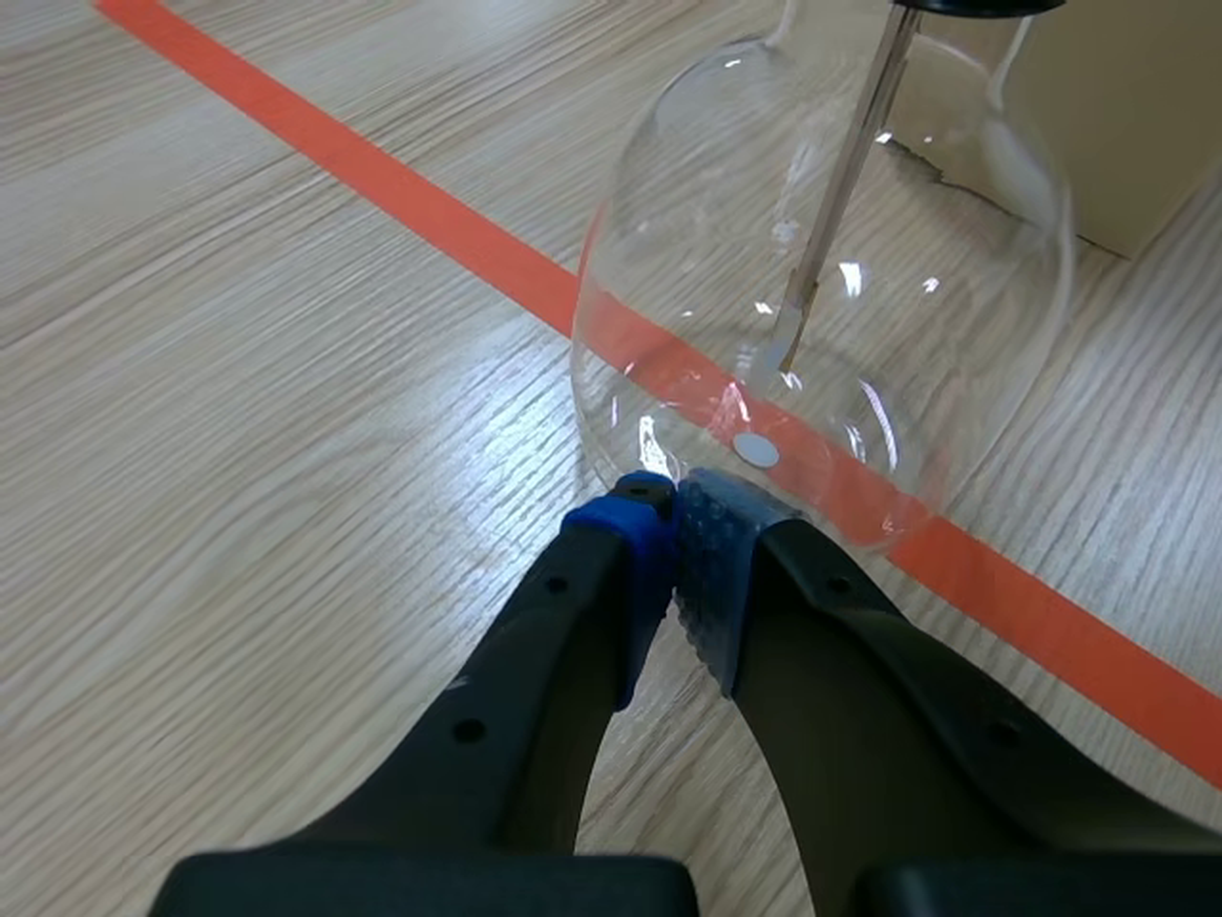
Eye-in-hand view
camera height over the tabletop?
0.159 m
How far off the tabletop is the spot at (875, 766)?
0.064 m
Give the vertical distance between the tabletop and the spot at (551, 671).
0.070 m
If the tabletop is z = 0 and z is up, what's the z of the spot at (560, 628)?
0.065 m
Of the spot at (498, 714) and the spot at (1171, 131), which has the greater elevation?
the spot at (498, 714)
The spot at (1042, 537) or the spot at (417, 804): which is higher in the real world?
the spot at (417, 804)
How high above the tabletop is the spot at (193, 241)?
0.000 m
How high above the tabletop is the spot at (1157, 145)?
0.034 m
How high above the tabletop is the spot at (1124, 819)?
0.087 m
